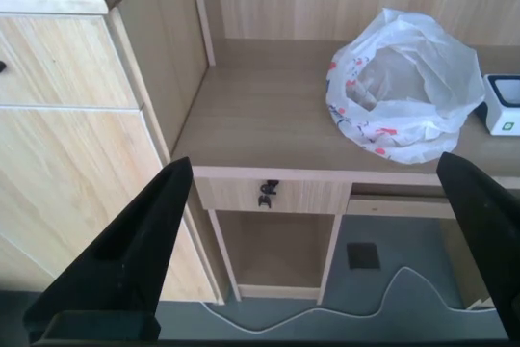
Taking x to grow rightward, would the offset dx = x_centre - x_object for the open white plastic shopping bag at column 405, row 82 be negative or positive? Return JSON.
=> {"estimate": "negative"}
Moving the white barcode scanner which way, right or left, would make it less off-centre in the picture? Return JSON.
=> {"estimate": "left"}
Would cropping away the right half of this picture keep the white barcode scanner in view? Return JSON.
=> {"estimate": "no"}
